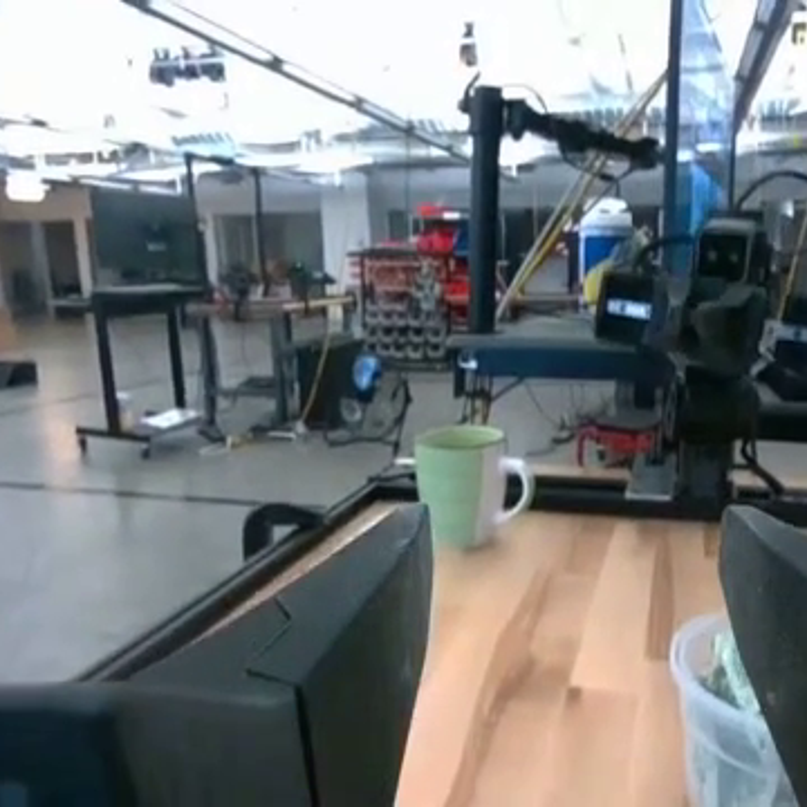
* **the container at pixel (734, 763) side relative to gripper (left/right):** right
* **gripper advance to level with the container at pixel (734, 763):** 143 millimeters
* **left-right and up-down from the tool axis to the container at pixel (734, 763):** right: 84 millimeters, down: 192 millimeters
